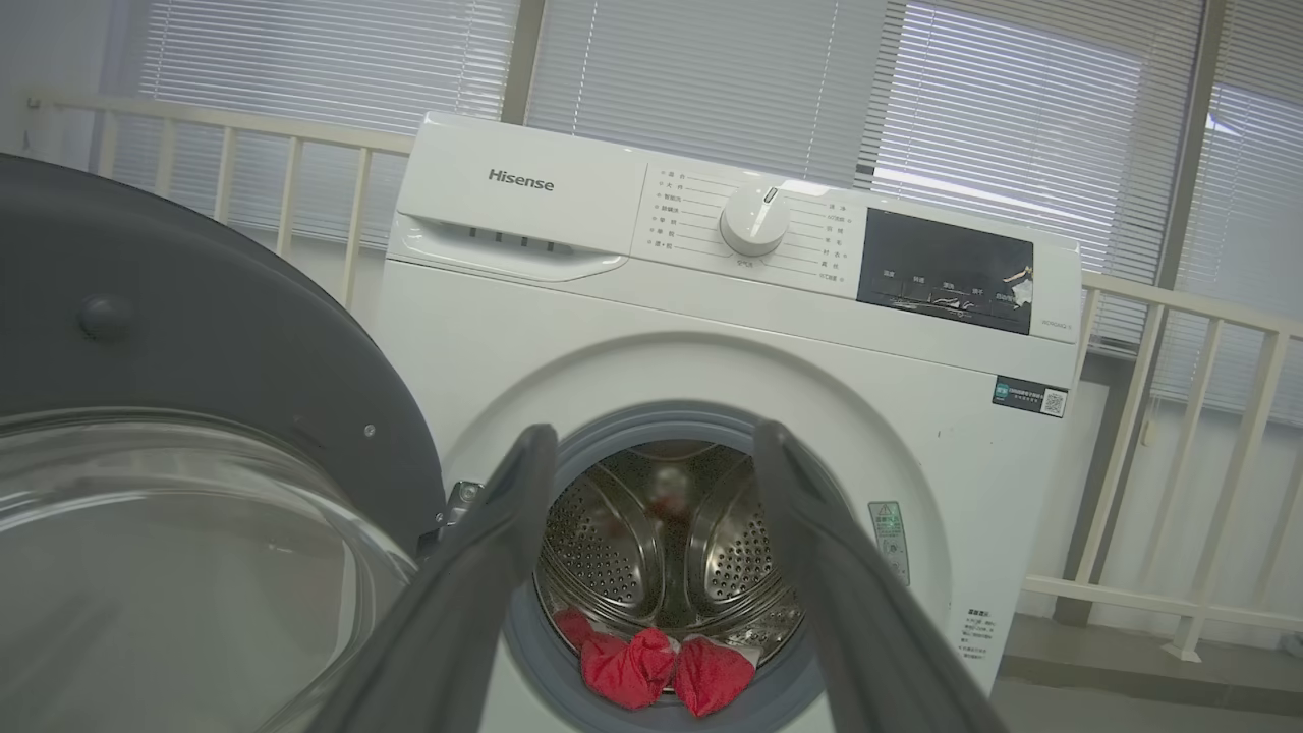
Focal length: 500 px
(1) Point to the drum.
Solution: (611, 529)
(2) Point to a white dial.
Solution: (754, 221)
